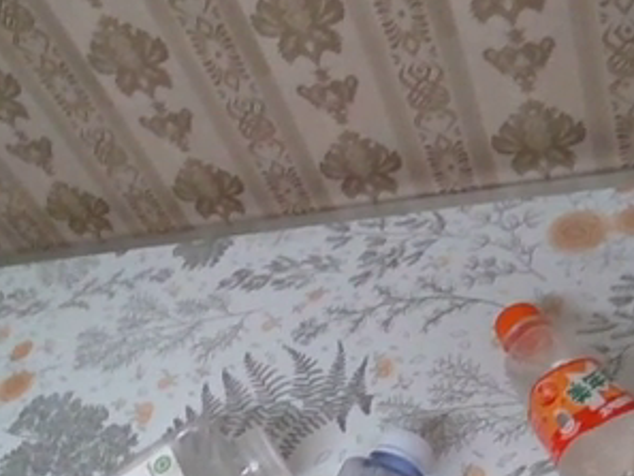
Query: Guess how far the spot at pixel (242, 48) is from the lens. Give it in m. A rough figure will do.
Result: It's about 0.62 m away.
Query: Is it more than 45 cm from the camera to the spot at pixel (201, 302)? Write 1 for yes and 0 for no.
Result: 1
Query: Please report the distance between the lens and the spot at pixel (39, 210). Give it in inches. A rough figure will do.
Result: Estimated at 32 in.
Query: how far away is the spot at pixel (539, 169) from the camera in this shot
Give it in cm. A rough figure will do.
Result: I'd say 65 cm.
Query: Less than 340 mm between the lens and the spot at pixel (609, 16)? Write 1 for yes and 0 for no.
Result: 0
